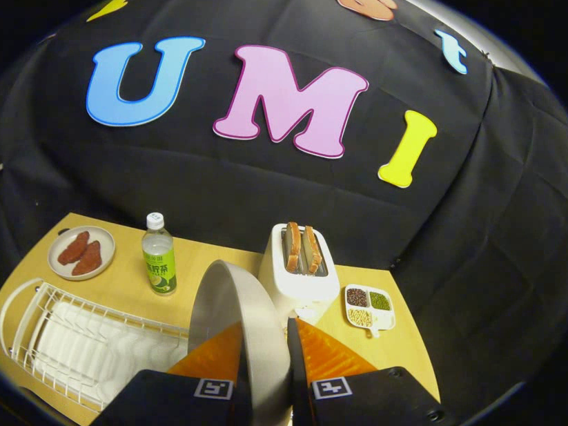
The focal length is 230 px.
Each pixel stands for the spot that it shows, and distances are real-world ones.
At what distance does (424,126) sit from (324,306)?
668mm

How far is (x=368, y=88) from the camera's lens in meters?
0.48

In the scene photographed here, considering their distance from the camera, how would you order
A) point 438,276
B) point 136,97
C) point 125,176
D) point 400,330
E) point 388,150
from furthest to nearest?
point 438,276, point 388,150, point 125,176, point 400,330, point 136,97

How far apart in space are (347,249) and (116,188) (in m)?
0.80

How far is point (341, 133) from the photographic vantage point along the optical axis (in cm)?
55.0

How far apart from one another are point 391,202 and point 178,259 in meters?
0.68

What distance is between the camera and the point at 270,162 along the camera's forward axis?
56.2 centimetres

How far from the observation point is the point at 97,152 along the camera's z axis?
440 mm

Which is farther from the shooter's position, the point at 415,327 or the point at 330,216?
the point at 330,216

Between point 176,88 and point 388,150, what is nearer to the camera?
point 176,88

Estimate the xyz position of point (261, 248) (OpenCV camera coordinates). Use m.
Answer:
(-0.073, 0.131, 0.714)

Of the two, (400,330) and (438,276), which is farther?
(438,276)

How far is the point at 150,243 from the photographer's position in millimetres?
322

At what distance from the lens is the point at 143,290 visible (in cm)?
38.0

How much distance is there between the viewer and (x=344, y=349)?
0.294ft

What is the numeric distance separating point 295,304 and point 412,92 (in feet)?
2.32

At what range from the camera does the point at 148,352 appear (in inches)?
10.10

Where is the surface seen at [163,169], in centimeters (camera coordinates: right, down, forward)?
(-30.7, -13.5, 51.4)

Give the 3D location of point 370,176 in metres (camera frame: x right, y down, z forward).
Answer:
(0.259, -0.129, 0.639)

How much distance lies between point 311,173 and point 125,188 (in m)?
0.52

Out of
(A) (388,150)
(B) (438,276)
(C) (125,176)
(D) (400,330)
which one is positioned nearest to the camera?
(D) (400,330)

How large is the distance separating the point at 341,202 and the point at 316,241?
0.842 ft

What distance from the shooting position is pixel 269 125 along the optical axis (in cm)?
50.6
